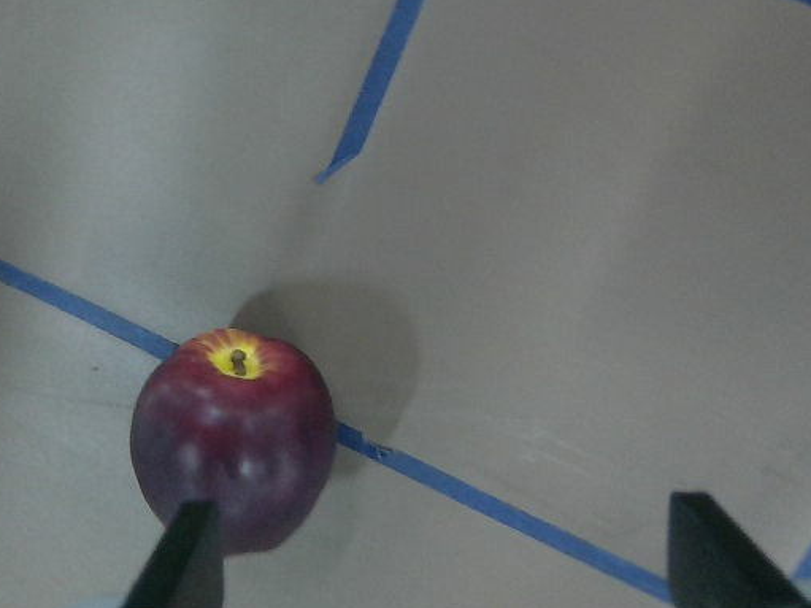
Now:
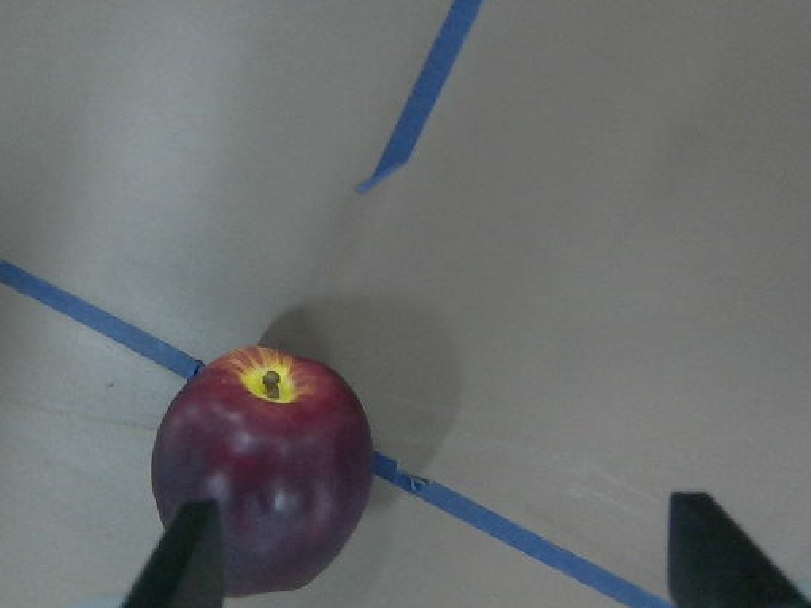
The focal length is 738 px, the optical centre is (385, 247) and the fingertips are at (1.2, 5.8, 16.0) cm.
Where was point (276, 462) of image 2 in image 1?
[242, 433]
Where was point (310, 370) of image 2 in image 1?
[274, 349]
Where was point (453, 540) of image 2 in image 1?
[417, 503]
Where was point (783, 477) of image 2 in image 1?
[720, 437]
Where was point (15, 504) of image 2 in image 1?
[10, 482]
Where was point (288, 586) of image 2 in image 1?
[261, 547]
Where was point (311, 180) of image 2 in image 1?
[273, 172]
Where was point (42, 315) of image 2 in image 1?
[28, 305]
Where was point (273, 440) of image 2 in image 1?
[239, 413]
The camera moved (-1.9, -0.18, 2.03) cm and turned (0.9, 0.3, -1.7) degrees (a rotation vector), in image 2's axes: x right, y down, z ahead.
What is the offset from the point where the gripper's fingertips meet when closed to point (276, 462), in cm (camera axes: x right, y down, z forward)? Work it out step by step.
In image 1: (242, 433)
Lens distortion: small
With the camera's turn undone = (242, 433) rotated by (-0.9, -0.3, 1.7) degrees = (232, 441)
Parallax in x = 232 - 276 = -44 px
Pixels from centre = 232 - 385 = -153 px
Depth = (focal length × move right - pixels from centre × move ahead) / parallax = (738 × (-1.9) - (-153) × 2.03) / (-44) = (-1402.2 - (-310.59)) / (-44) = -1091.61 / (-44) = 24.8 cm
Right of the camera = (x - centre x) × depth / focal length = (276 - 385) × 24.8 / 738 = -3.7 cm
Down from the camera = (y - centre y) × depth / focal length = (462 - 247) × 24.8 / 738 = 7.2 cm
Offset = (right, down, depth) - fingertips = (-3.7, 7.2, 24.8) - (1.2, 5.8, 16.0) = (-4.9, 1.4, 8.8) cm
Would closing now pinch that exact spot? no
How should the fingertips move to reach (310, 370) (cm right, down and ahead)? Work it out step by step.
In image 1: (274, 349)
Lens distortion: small
With the camera's turn undone = (274, 349) rotated by (-0.9, -0.3, 1.7) degrees = (267, 358)
Parallax in x = 267 - 310 = -43 px
Pixels from centre = 267 - 385 = -118 px
Depth = (focal length × move right - pixels from centre × move ahead) / parallax = (738 × (-1.9) - (-118) × 2.03) / (-43) = (-1402.2 - (-239.54)) / (-43) = -1162.66 / (-43) = 27.0 cm
Right of the camera = (x - centre x) × depth / focal length = (310 - 385) × 27.0 / 738 = -2.7 cm
Down from the camera = (y - centre y) × depth / focal length = (370 - 247) × 27.0 / 738 = 4.5 cm
Offset = (right, down, depth) - fingertips = (-2.7, 4.5, 27.0) - (1.2, 5.8, 16.0) = (-3.9, -1.3, 11.0) cm
Would closing now pinch that exact spot? no
